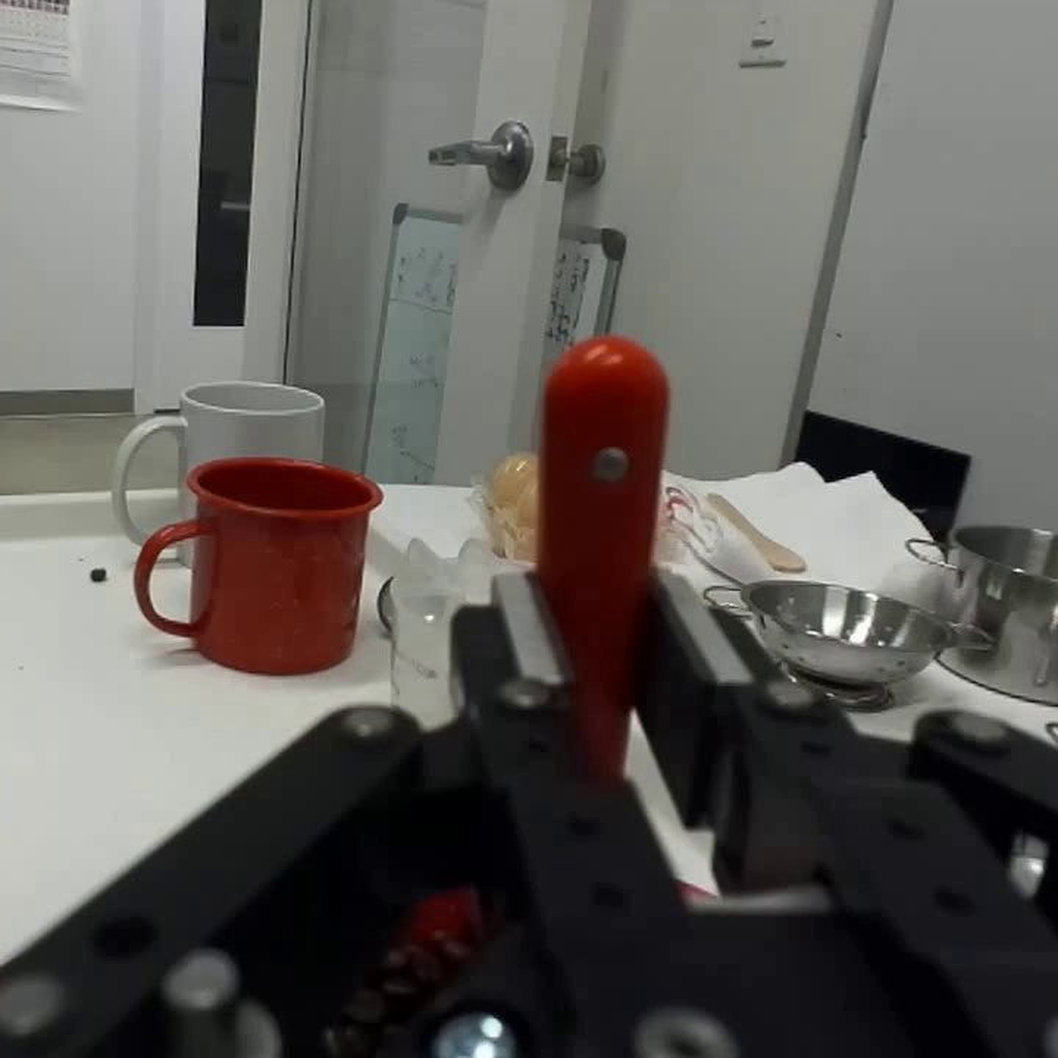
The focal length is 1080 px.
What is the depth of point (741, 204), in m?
1.24
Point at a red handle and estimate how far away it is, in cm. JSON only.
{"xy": [606, 498], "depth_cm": 15.4}
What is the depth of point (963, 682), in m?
0.54
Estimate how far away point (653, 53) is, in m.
1.35
